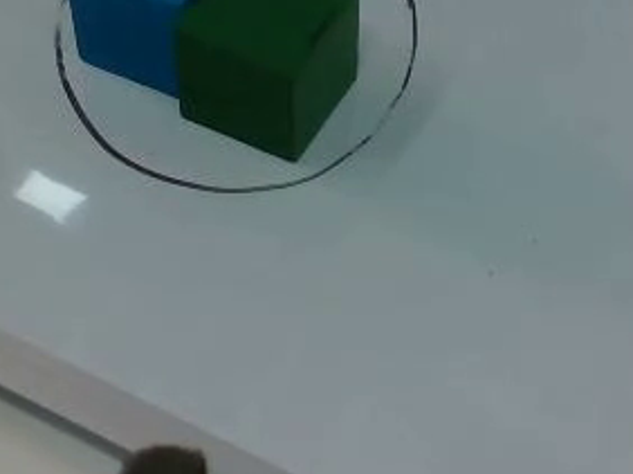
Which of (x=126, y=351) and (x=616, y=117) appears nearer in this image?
(x=126, y=351)

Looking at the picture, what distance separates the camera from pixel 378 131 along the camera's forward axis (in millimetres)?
506

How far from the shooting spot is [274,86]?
465mm

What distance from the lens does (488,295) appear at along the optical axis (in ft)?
1.514

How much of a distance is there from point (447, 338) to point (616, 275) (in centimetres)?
6.4

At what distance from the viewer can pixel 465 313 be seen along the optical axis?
17.96 inches

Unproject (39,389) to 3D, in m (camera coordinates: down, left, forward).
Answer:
(0.049, 0.089, 0.437)

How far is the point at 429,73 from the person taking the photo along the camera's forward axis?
1.724ft

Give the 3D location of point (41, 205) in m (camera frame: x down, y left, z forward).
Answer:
(-0.011, 0.098, 0.484)

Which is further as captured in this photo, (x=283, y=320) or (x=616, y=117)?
(x=616, y=117)

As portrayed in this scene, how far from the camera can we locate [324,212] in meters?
0.482

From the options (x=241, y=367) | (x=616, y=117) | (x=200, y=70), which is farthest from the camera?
(x=616, y=117)

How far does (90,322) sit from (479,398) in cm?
12.9

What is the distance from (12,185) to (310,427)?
147 millimetres

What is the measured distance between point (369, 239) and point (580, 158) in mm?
86

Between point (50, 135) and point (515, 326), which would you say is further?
point (50, 135)

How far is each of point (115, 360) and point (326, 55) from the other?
12.9cm

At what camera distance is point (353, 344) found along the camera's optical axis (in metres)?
0.448

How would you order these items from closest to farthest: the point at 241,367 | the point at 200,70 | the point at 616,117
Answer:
1. the point at 241,367
2. the point at 200,70
3. the point at 616,117

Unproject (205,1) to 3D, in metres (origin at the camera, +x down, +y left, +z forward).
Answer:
(-0.083, 0.039, 0.476)

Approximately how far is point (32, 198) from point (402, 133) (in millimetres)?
137

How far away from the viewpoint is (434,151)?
500 millimetres

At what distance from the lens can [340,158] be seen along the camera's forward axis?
1.633ft
